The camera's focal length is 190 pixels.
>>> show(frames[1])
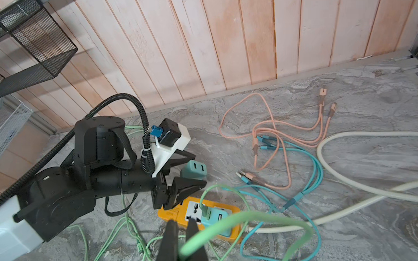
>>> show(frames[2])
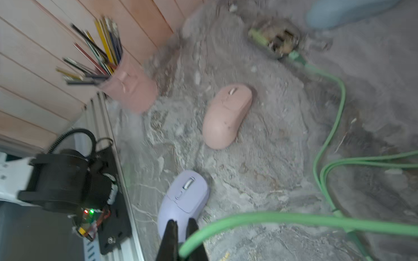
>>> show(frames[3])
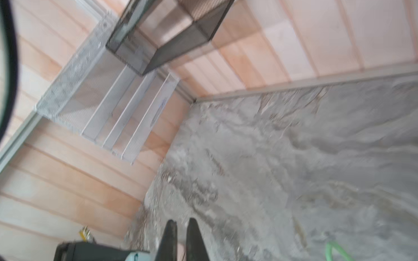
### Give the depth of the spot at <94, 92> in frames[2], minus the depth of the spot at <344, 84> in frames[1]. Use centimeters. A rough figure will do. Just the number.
7

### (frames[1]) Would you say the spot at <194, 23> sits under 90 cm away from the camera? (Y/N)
Y.

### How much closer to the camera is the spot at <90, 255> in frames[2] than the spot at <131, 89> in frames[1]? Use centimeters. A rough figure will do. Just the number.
26

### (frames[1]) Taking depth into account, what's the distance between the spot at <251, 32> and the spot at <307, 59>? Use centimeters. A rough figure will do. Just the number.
15

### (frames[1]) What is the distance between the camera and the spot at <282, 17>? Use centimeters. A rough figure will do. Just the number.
43

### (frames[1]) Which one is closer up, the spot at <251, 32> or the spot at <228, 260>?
spot at <228, 260>

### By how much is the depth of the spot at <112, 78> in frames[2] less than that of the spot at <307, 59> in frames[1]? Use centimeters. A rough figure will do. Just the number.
16

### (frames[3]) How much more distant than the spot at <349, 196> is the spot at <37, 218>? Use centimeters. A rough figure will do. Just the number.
20

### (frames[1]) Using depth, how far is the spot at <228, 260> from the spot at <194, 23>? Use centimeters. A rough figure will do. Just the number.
46

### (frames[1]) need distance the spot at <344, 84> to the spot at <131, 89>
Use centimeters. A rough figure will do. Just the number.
58

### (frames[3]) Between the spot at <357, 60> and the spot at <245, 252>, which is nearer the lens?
spot at <245, 252>

